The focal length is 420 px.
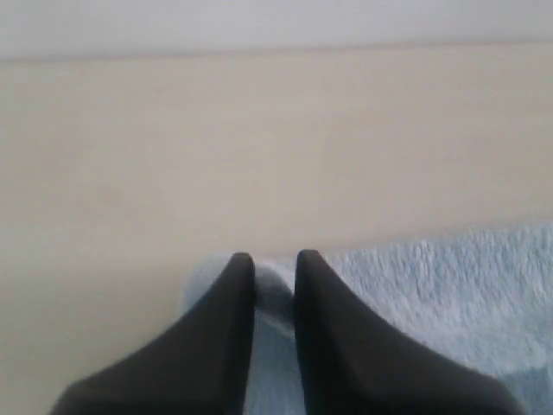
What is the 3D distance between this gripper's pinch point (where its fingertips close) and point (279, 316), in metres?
0.007

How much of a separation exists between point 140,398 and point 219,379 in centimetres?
1.0

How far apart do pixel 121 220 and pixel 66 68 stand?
4.41 inches

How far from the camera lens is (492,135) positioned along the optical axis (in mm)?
277

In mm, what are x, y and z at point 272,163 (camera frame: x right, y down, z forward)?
(-1, -15, 253)

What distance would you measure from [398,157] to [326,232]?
0.228 ft

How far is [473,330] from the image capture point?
210mm

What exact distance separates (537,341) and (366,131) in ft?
0.472

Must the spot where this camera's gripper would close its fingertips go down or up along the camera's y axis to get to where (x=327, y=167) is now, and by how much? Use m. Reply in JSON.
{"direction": "up", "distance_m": 0.044}

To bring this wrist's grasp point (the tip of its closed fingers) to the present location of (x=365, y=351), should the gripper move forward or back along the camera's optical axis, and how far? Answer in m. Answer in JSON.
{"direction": "back", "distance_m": 0.052}

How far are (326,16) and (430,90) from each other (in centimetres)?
8.6

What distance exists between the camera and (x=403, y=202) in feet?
0.818

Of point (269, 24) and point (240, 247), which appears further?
point (269, 24)

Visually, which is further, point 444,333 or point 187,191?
point 187,191

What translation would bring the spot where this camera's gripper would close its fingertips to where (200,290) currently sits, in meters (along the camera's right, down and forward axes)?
(-0.040, 0.020, 0.096)

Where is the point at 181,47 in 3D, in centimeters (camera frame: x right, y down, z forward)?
(-6.3, -9.3, 28.5)

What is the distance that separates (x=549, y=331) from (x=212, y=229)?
6.97 inches

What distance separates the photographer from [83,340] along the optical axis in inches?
7.97

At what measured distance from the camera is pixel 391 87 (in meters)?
0.288

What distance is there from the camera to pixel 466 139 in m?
0.274

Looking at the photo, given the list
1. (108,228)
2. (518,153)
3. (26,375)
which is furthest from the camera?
(518,153)

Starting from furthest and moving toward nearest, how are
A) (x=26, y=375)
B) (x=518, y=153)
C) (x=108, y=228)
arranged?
(x=518, y=153), (x=108, y=228), (x=26, y=375)

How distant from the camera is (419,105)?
283 mm

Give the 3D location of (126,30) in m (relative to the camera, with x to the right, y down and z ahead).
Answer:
(-0.093, -0.099, 0.270)

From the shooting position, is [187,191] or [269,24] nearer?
[187,191]

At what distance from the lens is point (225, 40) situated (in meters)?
0.285

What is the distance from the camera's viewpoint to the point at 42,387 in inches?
7.57
